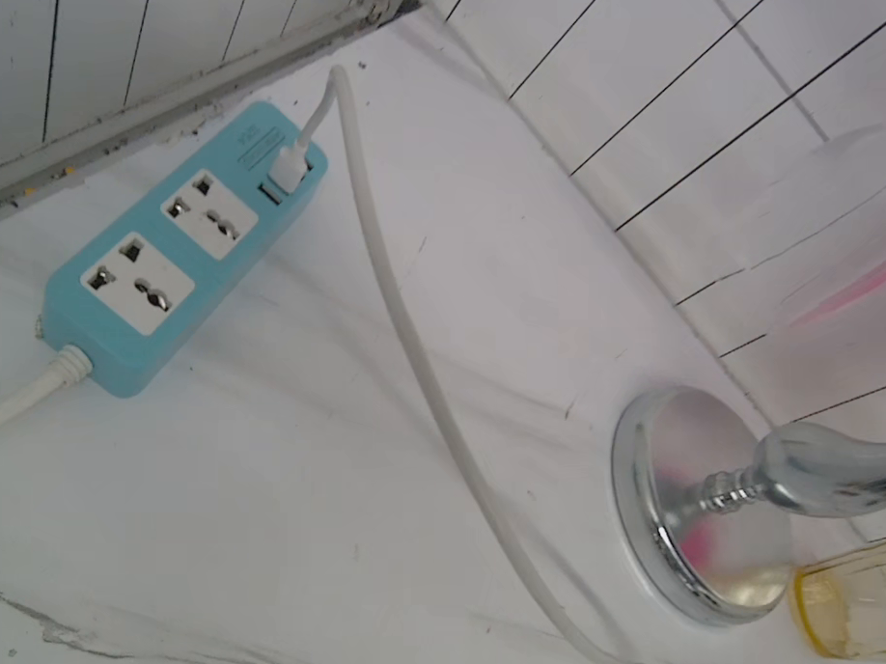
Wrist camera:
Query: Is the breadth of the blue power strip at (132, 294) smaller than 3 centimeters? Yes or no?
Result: no
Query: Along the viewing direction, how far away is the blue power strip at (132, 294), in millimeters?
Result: About 261 millimeters from the camera.
